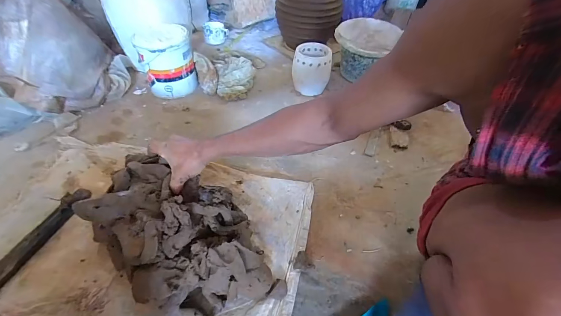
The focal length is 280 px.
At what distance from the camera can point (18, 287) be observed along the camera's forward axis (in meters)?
0.52

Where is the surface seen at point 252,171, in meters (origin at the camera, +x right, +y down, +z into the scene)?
(-0.076, 0.038, 0.751)

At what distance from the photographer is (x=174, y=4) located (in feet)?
3.42

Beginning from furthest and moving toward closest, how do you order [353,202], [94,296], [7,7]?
[7,7], [353,202], [94,296]

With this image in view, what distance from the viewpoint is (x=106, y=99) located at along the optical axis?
3.137 ft

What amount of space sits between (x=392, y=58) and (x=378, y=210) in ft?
1.58

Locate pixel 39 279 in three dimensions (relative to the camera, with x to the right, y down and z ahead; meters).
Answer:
(-0.461, 0.232, 0.529)

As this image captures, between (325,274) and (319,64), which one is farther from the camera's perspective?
(319,64)

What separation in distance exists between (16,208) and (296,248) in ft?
2.14

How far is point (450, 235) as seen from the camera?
247 millimetres

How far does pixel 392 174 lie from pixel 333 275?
33.0cm

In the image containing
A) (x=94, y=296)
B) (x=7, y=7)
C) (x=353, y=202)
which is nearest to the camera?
(x=94, y=296)

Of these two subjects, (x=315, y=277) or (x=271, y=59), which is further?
(x=271, y=59)

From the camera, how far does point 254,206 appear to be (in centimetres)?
66.4

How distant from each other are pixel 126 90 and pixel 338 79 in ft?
2.60

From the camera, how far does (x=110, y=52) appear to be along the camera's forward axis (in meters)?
1.08

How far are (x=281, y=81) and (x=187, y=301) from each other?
0.79 metres

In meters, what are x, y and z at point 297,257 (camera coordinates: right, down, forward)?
(0.036, 0.209, 0.578)

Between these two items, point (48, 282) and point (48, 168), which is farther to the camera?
point (48, 168)

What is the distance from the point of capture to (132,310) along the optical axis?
508mm

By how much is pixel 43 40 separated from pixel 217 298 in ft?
2.98

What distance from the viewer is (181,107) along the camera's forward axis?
93.4 centimetres

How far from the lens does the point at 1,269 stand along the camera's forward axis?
20.82 inches
